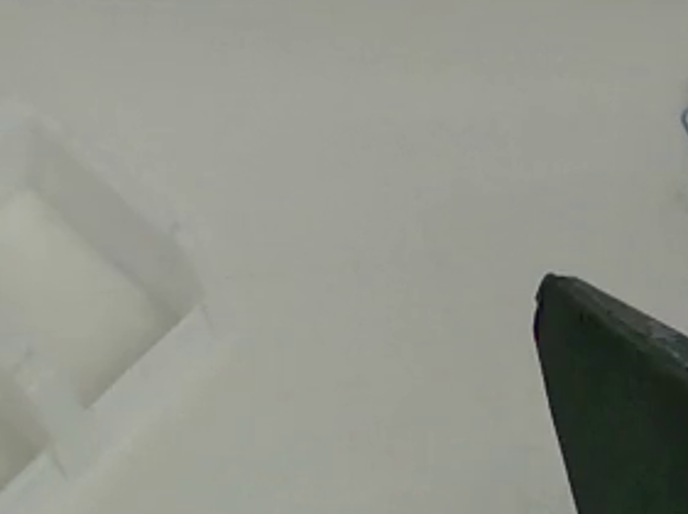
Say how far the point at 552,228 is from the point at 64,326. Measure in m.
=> 0.355 metres
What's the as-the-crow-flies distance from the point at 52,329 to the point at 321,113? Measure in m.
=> 0.261 metres
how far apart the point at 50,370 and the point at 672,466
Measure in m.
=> 0.439 metres
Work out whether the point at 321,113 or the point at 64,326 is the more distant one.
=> the point at 321,113
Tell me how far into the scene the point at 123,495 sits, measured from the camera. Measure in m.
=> 0.547 metres
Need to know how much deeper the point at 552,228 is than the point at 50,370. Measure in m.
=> 0.217 metres
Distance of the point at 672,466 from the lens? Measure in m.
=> 0.109 metres
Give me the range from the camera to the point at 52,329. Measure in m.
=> 0.575 metres
